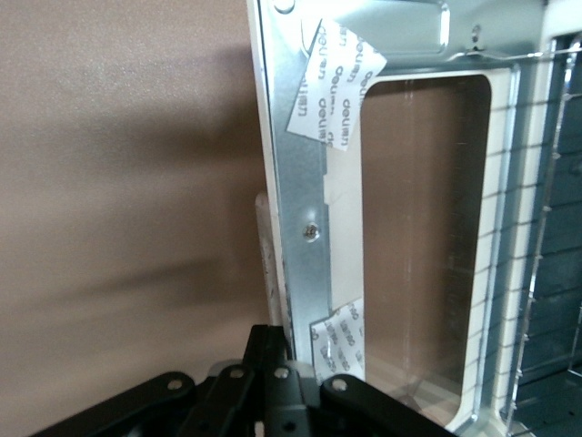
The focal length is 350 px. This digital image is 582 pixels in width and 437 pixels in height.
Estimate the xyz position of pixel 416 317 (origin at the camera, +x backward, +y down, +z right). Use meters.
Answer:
(-0.265, 0.075, 0.092)

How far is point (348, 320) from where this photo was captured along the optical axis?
14.4cm

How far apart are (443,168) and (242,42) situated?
148 millimetres

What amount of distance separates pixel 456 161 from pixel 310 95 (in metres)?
0.16

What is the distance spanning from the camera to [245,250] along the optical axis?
0.696 feet

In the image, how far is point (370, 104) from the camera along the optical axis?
20.7 cm

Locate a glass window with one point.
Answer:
(418, 228)

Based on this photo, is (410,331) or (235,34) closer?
(235,34)

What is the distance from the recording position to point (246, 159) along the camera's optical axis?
0.645 ft

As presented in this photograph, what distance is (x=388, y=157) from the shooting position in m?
0.22

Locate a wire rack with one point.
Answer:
[555,228]

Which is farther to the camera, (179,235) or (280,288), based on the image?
(179,235)

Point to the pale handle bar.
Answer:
(265, 256)

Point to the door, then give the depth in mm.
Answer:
[305, 182], 121 mm

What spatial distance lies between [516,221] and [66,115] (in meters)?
0.25

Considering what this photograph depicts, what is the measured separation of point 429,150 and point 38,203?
22.5 centimetres

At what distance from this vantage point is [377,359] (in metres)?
0.27

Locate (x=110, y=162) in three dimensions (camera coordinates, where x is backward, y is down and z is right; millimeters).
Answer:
(-178, -29, -94)

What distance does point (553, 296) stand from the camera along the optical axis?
22.0cm

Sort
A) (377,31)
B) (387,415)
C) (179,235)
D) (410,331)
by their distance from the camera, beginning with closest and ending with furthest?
(387,415), (377,31), (179,235), (410,331)

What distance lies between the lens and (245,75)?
184 millimetres
